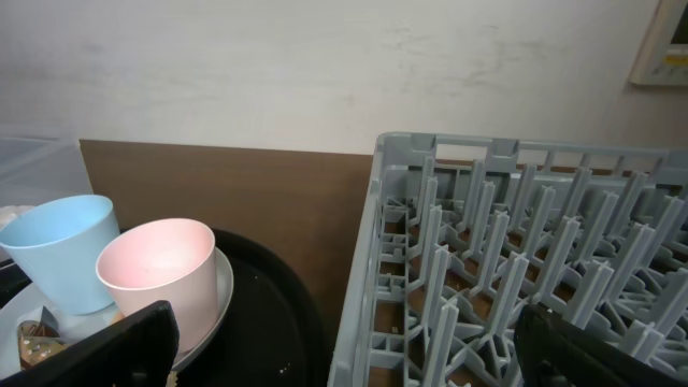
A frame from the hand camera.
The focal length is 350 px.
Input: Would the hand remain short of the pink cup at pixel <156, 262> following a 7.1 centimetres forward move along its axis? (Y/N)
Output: Y
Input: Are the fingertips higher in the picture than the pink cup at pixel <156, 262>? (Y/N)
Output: N
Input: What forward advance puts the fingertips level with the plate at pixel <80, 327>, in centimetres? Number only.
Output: 14.4
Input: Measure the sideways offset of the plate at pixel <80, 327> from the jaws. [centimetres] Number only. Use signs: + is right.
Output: -22.1
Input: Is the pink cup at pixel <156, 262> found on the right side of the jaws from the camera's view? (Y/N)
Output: N
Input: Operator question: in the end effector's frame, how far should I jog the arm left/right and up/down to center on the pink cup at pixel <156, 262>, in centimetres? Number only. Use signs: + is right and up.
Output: -14.7, -9.4
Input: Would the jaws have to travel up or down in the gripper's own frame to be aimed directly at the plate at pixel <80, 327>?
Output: down
